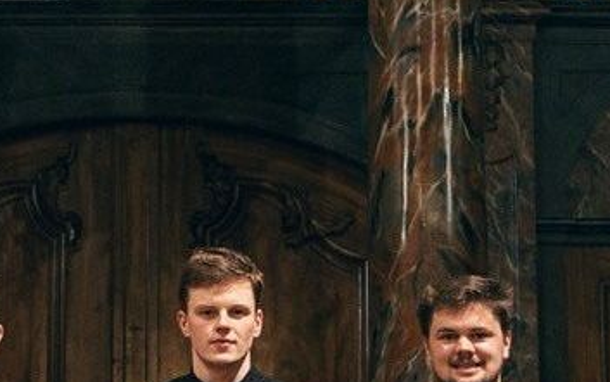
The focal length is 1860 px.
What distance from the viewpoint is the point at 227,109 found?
8.32 metres

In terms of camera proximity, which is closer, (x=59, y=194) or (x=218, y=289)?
(x=218, y=289)

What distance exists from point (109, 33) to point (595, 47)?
7.21 feet

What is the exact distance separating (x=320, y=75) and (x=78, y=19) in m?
1.12

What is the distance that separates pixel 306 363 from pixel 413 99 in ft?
6.03

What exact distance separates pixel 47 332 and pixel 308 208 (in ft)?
4.25

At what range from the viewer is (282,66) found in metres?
8.38

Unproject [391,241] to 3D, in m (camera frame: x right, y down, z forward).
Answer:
(0.31, 0.18, 6.75)

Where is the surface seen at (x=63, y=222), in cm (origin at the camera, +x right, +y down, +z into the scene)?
(-109, 14, 830)

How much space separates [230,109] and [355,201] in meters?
0.70

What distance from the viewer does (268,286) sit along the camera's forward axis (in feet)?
27.4

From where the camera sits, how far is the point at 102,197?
837cm

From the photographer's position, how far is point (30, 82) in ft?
27.3

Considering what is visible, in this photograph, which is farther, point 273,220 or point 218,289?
point 273,220

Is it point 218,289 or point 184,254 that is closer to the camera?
point 218,289

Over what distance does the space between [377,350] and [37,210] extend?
2.23 metres

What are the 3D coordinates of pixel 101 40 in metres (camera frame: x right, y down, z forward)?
(-0.92, -0.68, 8.38)

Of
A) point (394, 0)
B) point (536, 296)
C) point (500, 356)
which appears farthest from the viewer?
point (536, 296)

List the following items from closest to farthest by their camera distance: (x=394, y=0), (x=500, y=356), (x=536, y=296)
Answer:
1. (x=500, y=356)
2. (x=394, y=0)
3. (x=536, y=296)

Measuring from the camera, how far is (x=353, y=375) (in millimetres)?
8227

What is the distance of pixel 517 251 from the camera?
8.23 m

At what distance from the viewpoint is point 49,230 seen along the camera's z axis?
327 inches

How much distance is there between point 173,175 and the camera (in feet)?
27.5
